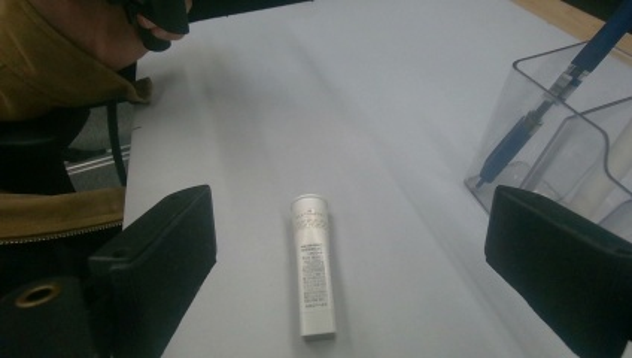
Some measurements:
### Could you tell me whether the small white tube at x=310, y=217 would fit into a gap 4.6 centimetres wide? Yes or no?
Yes.

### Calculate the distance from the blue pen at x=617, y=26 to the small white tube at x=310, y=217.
The estimated distance from the small white tube at x=310, y=217 to the blue pen at x=617, y=26 is 19.8 centimetres.

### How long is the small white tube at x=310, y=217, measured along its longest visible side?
In real life, the small white tube at x=310, y=217 is about 8.9 centimetres long.

